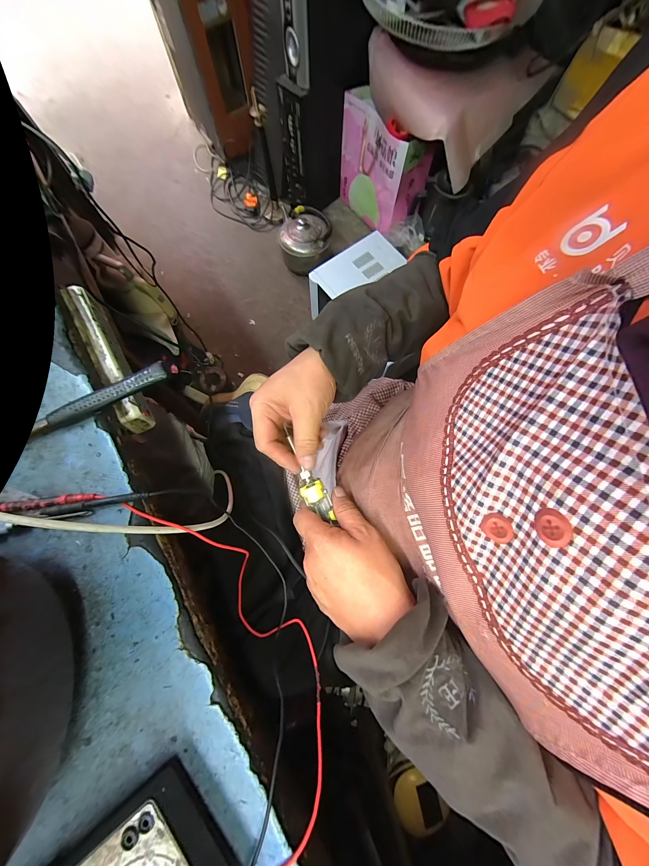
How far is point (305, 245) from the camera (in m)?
1.177
